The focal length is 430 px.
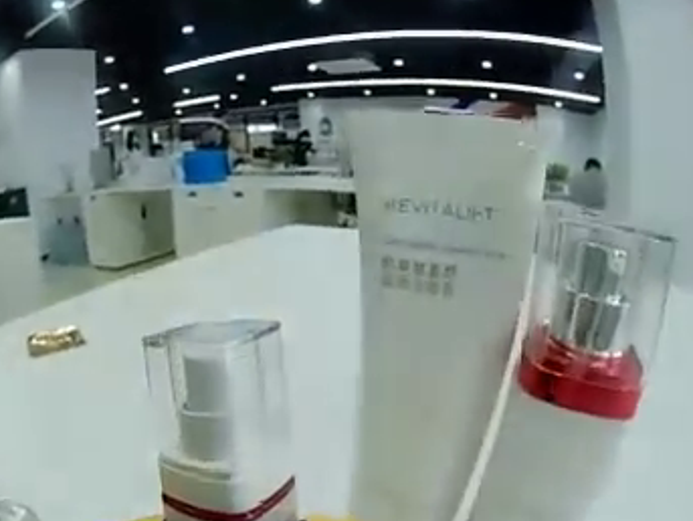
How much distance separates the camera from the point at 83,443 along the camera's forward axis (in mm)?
222

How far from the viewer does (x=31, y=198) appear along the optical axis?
3.525m

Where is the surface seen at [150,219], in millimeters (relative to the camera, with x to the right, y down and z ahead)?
(-1710, -412, 3511)

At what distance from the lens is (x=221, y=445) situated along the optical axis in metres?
0.078

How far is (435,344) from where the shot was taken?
0.394 feet

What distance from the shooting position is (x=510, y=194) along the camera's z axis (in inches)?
4.38

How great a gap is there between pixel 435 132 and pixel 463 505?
0.392 ft

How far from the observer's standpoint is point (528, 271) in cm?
11.3

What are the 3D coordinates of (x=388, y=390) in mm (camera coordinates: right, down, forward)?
(14, 39, 127)

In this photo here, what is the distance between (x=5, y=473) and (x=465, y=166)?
0.959 feet

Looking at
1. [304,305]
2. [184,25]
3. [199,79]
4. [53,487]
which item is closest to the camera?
[53,487]

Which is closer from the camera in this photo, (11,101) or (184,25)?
(11,101)

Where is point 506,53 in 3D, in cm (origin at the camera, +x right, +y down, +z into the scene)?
(232.7, -284.5, 509.1)

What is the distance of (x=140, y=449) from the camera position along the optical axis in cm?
22.6

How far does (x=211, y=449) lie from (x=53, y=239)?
179.15 inches

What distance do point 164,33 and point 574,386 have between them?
211.61 inches

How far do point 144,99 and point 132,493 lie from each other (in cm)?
609.3

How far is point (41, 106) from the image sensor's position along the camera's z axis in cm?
350.5

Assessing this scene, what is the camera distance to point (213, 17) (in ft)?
13.419

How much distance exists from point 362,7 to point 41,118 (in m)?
3.625

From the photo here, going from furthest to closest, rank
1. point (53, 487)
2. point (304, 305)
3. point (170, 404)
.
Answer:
point (304, 305) > point (53, 487) > point (170, 404)

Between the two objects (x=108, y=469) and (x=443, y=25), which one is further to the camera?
(x=443, y=25)

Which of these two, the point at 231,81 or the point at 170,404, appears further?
the point at 231,81
